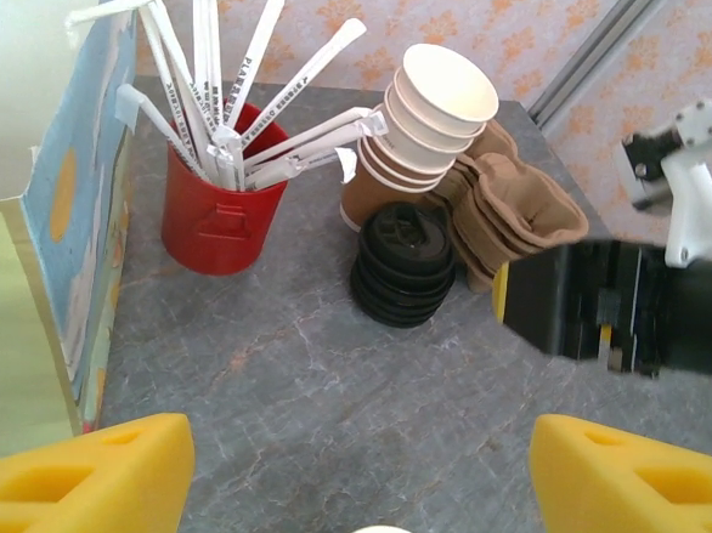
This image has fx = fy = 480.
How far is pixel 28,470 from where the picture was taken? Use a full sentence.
Seen from the camera, pixel 28,470 lies at a depth of 7.0 centimetres.

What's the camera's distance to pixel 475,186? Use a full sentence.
From the look of it, pixel 475,186 is 46.5 centimetres from the camera.

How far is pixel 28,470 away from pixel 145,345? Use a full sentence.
The real-world distance between pixel 28,470 and pixel 145,345 is approximately 31.8 centimetres.

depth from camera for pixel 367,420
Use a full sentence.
The depth of pixel 367,420 is 39.9 centimetres.

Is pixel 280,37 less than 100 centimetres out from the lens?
Yes

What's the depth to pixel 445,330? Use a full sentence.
Measured from the camera, pixel 445,330 is 47.8 centimetres away.

